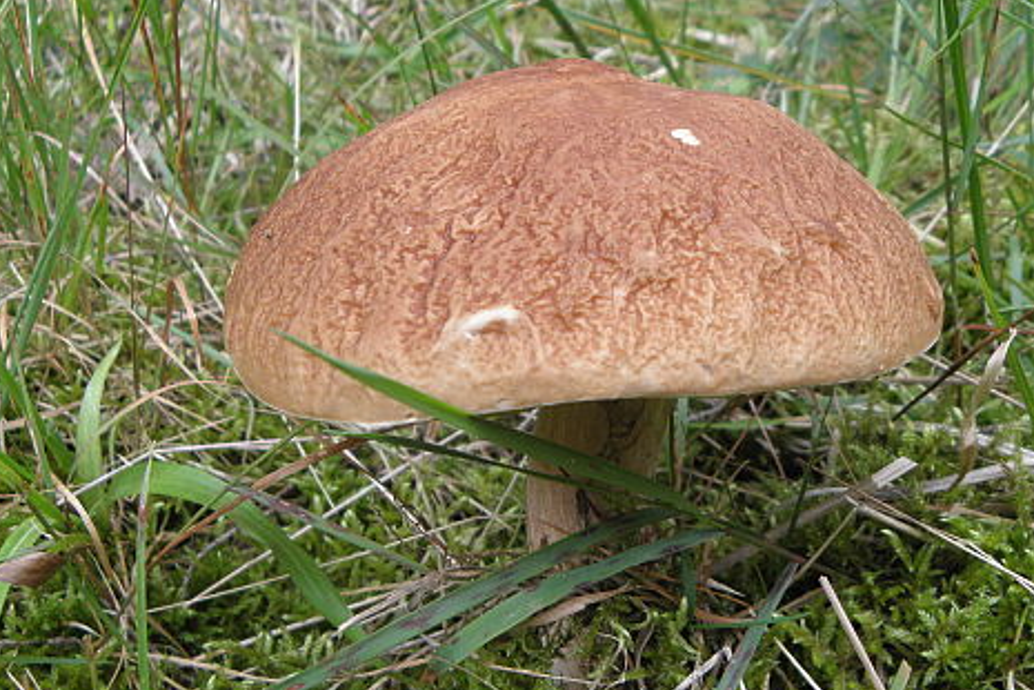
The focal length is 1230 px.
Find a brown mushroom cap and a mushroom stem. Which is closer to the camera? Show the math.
Brown mushroom cap: at (579, 254), depth ≈ 17.9 cm
Mushroom stem: at (597, 439), depth ≈ 23.6 cm
Depths: 17.9 < 23.6
Answer: brown mushroom cap
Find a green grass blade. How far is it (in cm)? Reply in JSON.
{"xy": [443, 613], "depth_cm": 21.3}
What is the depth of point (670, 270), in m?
0.178
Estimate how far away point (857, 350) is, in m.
0.183
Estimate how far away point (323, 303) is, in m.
0.187
